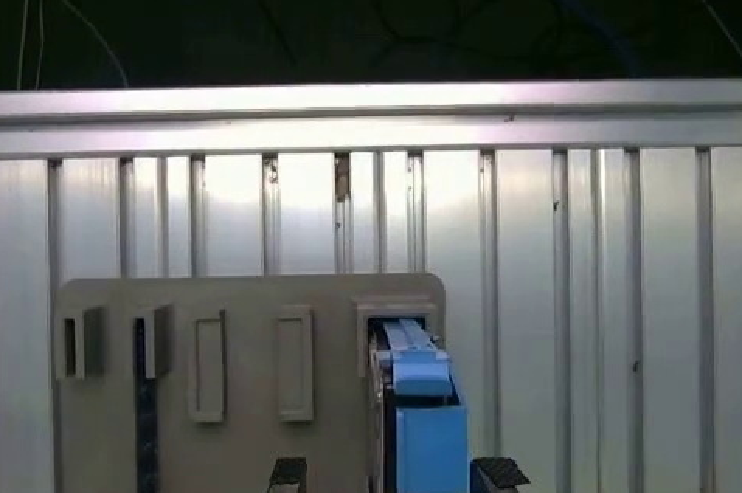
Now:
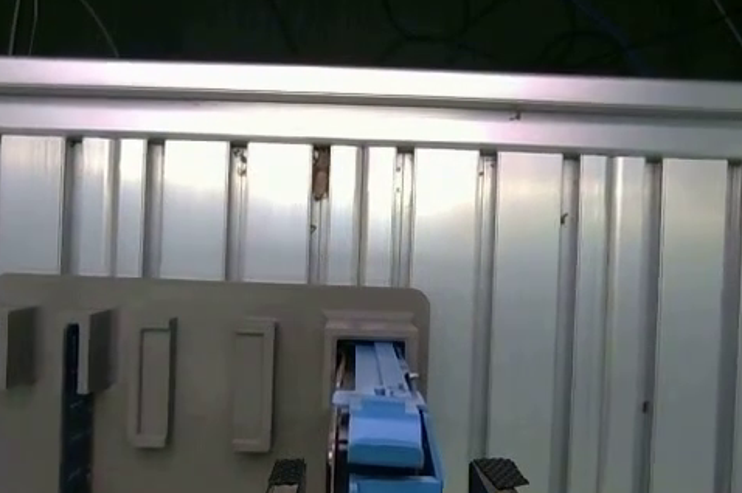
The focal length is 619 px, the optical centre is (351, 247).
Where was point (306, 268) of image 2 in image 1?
[334, 261]
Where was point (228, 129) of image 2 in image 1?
[260, 143]
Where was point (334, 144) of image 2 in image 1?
[353, 152]
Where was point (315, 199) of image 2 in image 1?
[339, 200]
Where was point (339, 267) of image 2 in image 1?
[363, 258]
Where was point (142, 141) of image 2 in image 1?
[185, 158]
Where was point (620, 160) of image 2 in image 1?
[602, 152]
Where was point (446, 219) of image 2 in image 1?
[453, 211]
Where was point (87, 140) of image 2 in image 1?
[138, 159]
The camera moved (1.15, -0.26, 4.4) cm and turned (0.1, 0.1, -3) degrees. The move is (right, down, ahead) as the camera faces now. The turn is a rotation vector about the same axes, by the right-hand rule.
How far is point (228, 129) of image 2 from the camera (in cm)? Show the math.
In image 1: (260, 143)
Lens distortion: small
With the camera's turn undone = (260, 143) rotated by (-0.1, -0.1, 3) degrees = (264, 139)
Parallax in x = 264 - 228 = 36 px
Pixels from centre = 264 - 351 = -87 px
Depth = (focal length * move right - pixels from centre * move ahead) / parallax = (619 * 1.15 - (-87) * 4.4) / 36 = (711.85 - (-382.8)) / 36 = 1094.65 / 36 = 30.4 cm
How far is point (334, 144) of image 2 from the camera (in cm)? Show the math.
In image 1: (353, 152)
Lens distortion: small
With the camera's turn undone = (353, 152) rotated by (-0.1, -0.1, 3) degrees = (357, 153)
Parallax in x = 357 - 334 = 23 px
Pixels from centre = 357 - 351 = 6 px
Depth = (focal length * move right - pixels from centre * move ahead) / parallax = (619 * 1.15 - 6 * 4.4) / 23 = (711.85 - 26.4) / 23 = 685.45 / 23 = 29.8 cm
